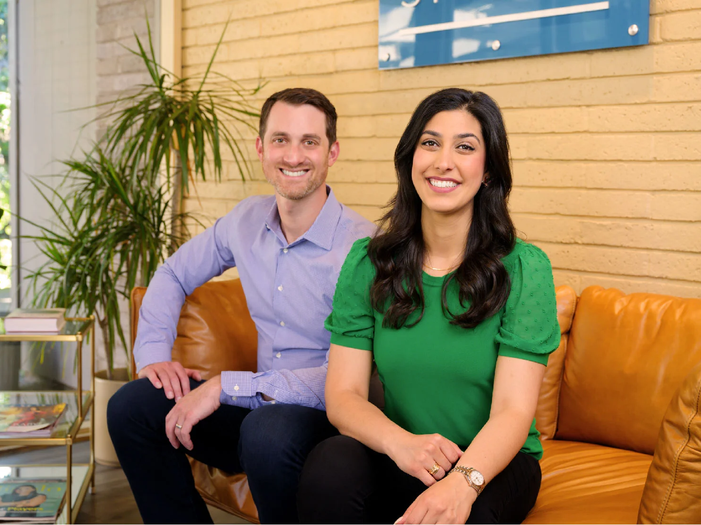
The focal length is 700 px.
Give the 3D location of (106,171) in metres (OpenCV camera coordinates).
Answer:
(-1.01, -0.38, 2.91)

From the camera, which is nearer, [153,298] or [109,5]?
[153,298]

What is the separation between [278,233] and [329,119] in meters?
0.38

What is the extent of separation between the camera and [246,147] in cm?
346

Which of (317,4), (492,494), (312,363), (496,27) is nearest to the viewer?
(492,494)

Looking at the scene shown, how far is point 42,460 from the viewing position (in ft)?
9.84

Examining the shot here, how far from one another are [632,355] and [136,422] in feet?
4.46

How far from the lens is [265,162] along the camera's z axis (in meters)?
2.11

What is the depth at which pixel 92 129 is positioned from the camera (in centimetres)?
353

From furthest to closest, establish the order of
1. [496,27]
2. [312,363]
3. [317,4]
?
1. [317,4]
2. [496,27]
3. [312,363]

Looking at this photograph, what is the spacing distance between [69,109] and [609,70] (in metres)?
2.51

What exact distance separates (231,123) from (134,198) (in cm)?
83

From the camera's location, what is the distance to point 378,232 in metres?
1.76

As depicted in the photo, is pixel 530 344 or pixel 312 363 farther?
pixel 312 363

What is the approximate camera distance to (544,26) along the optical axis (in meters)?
2.39

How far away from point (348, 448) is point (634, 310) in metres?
1.03

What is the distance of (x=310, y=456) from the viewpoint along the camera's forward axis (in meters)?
1.48

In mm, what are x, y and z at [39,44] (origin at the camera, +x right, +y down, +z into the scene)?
(-1470, -1031, 3332)

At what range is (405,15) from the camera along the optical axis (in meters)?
2.76

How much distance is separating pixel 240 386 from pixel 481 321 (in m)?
0.66

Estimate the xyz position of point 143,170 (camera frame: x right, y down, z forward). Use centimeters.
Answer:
(-87, -39, 296)

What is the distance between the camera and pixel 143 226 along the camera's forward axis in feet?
9.25

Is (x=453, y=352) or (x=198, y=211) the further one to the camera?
(x=198, y=211)
